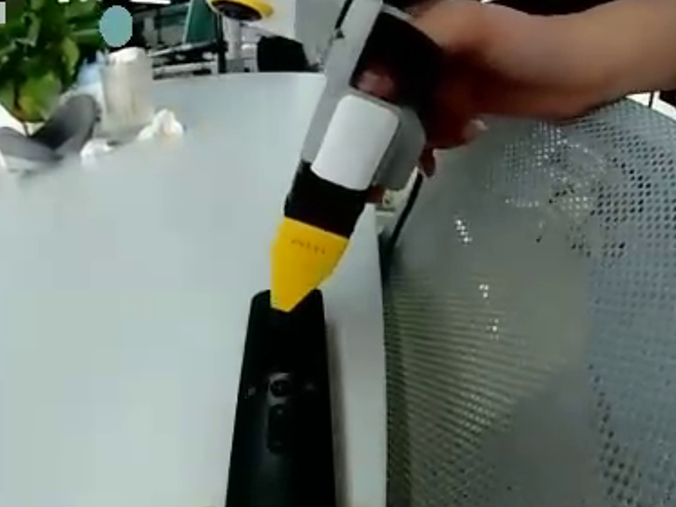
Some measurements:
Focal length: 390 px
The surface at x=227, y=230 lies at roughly 272 millimetres from the camera.
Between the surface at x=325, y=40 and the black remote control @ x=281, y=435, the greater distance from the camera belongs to the surface at x=325, y=40.
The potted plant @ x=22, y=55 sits 368 millimetres from the camera.
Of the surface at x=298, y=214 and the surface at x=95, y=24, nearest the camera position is the surface at x=298, y=214.
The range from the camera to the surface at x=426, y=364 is 182 millimetres.
